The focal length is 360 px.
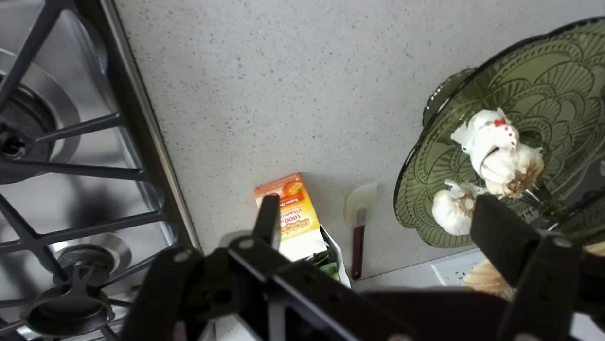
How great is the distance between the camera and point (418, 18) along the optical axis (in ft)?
1.296

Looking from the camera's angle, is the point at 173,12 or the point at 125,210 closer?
the point at 173,12

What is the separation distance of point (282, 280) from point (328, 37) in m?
0.338

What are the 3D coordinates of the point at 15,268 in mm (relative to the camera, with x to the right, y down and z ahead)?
(-355, 121, 448)

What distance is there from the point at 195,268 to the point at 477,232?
0.393 ft

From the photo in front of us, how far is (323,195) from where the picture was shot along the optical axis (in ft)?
1.724

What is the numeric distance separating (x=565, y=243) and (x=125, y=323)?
0.131 metres

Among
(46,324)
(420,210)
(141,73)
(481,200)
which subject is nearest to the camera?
(481,200)

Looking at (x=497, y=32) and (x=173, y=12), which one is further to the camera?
(x=497, y=32)

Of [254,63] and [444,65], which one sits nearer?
[254,63]

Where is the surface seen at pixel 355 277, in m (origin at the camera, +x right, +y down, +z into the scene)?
(0.101, 0.204, 0.680)

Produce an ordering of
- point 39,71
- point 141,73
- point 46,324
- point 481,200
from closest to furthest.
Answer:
point 481,200 → point 39,71 → point 141,73 → point 46,324

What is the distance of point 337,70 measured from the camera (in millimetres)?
408

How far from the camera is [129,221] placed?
422 mm

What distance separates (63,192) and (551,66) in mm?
519

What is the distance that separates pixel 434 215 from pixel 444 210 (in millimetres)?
19

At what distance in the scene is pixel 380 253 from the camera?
660 millimetres

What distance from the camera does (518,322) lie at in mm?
73

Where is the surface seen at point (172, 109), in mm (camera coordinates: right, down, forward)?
(-138, -65, 383)

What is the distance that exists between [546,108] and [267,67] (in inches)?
11.99

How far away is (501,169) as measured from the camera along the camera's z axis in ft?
1.057

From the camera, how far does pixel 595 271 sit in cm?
10.9

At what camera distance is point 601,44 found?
342mm
